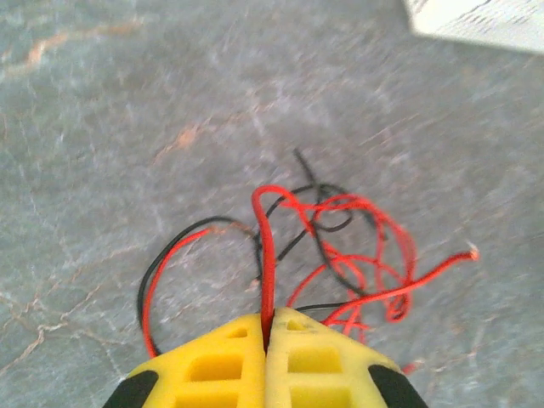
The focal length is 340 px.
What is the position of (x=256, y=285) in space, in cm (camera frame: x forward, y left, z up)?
(24.1, 0.8, -5.8)

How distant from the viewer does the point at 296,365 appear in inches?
2.66

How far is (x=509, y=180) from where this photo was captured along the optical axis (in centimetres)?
38.3

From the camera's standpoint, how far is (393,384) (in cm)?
5.7

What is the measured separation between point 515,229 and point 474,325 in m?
0.131

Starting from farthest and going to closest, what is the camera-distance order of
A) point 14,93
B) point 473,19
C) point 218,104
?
point 473,19 → point 218,104 → point 14,93

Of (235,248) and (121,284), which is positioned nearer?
(121,284)

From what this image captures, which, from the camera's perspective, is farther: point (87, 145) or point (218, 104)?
point (218, 104)

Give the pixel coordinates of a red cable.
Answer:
(268,246)

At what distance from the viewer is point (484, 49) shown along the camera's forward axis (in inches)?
17.18

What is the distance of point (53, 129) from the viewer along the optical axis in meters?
0.218

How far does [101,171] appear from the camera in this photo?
223 millimetres

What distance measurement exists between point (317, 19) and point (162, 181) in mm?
234

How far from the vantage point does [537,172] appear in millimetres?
408

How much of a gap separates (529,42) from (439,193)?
283 millimetres

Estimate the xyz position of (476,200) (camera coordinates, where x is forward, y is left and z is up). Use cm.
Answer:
(35.3, -22.2, 0.5)

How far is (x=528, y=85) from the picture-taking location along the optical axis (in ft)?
1.490

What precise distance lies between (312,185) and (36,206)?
0.196 metres
